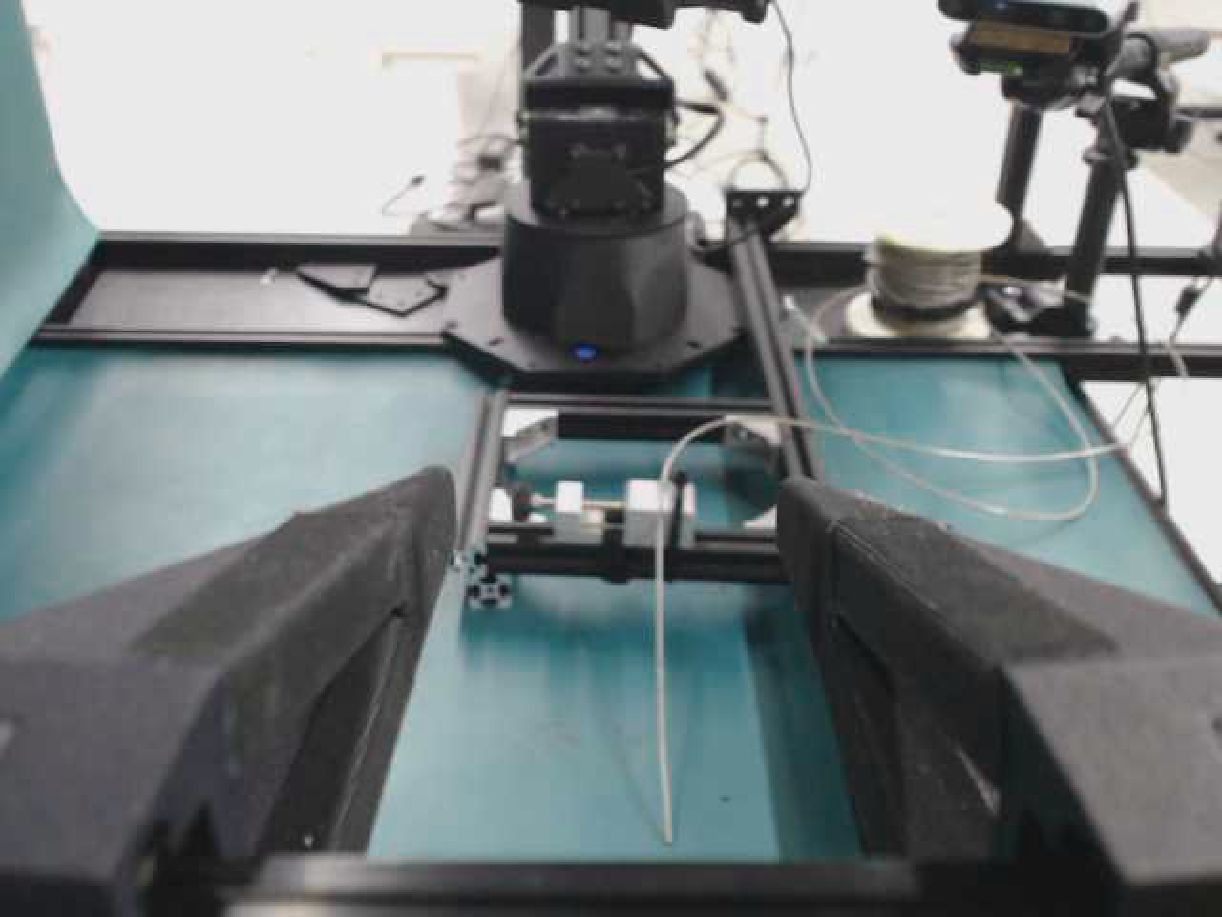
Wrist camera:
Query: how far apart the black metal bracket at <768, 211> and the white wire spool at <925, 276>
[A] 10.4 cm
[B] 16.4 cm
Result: B
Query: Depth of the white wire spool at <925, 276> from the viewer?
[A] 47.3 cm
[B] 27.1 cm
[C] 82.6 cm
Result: C
